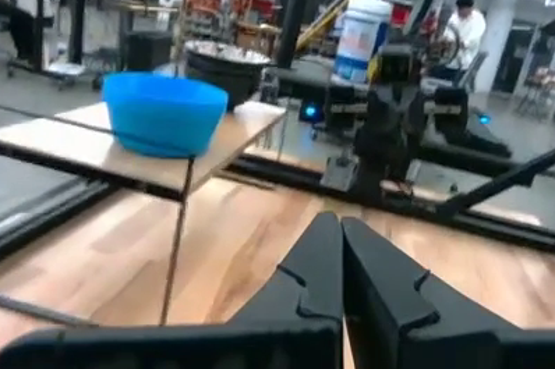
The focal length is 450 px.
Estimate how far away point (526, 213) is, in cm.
87.3
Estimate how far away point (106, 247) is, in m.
0.581
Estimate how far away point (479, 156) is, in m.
0.988
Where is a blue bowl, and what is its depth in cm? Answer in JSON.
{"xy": [165, 109], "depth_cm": 41.7}
